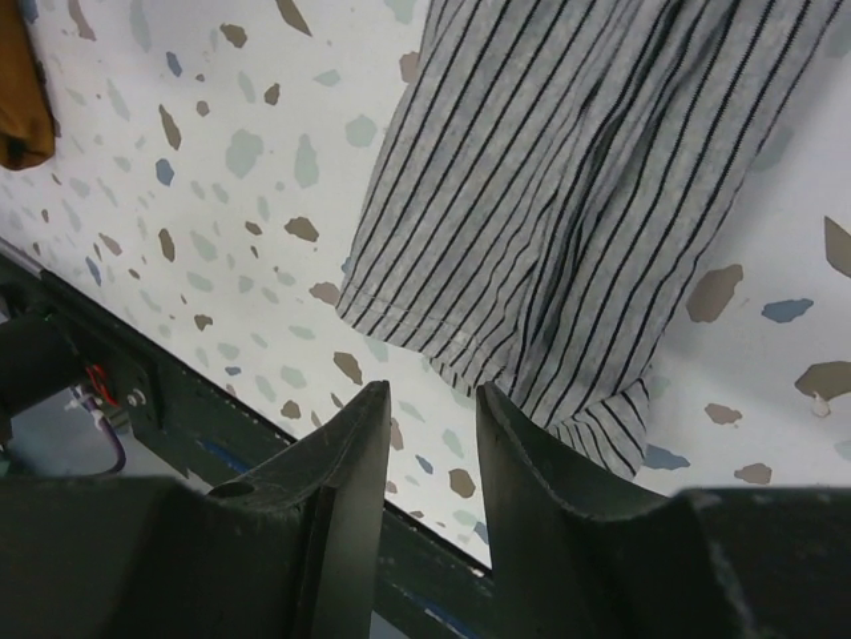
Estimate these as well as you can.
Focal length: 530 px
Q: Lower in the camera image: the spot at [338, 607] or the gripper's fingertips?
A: The spot at [338, 607]
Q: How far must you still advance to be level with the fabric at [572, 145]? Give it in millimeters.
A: 43 mm
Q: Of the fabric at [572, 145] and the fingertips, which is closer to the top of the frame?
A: The fabric at [572, 145]
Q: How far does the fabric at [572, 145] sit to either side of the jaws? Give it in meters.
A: Right: 0.037 m
